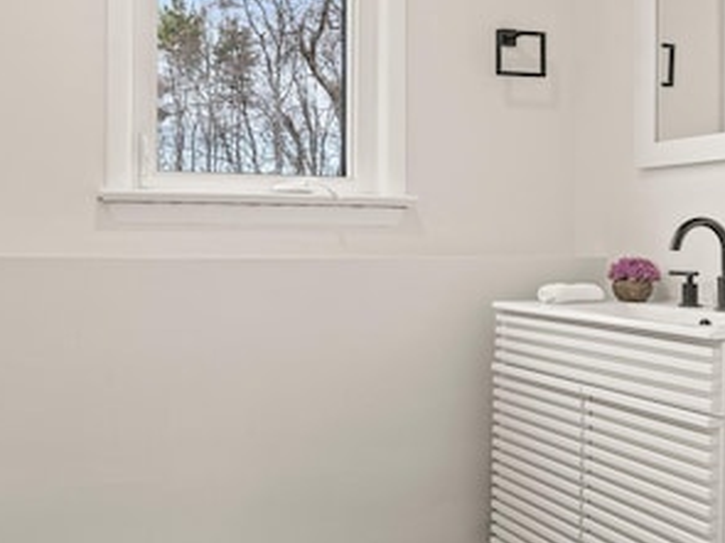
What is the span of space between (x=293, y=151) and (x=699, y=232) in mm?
1057

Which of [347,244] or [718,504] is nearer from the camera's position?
[718,504]

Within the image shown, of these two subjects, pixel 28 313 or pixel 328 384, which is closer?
pixel 28 313

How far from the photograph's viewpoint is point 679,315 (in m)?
2.08

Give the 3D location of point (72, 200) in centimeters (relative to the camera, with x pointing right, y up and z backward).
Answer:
(-72, 18, -193)

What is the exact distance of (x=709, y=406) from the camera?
1.62 meters

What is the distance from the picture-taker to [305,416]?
2172 millimetres

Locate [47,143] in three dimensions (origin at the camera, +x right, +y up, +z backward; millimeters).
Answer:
(-770, 313, -1895)

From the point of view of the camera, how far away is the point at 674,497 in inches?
66.9

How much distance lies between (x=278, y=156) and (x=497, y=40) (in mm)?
732

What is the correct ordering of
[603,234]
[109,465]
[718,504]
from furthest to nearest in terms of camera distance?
[603,234] → [109,465] → [718,504]

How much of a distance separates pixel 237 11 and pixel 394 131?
55cm

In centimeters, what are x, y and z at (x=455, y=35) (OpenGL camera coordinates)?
(25, 68, -240)

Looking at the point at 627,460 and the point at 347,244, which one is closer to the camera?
the point at 627,460

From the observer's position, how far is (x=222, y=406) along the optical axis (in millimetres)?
2071

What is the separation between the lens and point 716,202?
219 cm

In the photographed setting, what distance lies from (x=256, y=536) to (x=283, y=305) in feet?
1.97

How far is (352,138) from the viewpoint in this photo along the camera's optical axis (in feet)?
7.68

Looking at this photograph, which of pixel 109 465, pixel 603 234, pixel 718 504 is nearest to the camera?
pixel 718 504

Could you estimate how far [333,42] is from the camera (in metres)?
2.33

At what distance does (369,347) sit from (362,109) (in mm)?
671

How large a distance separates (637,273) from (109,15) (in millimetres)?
1483

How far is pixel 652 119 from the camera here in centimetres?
233
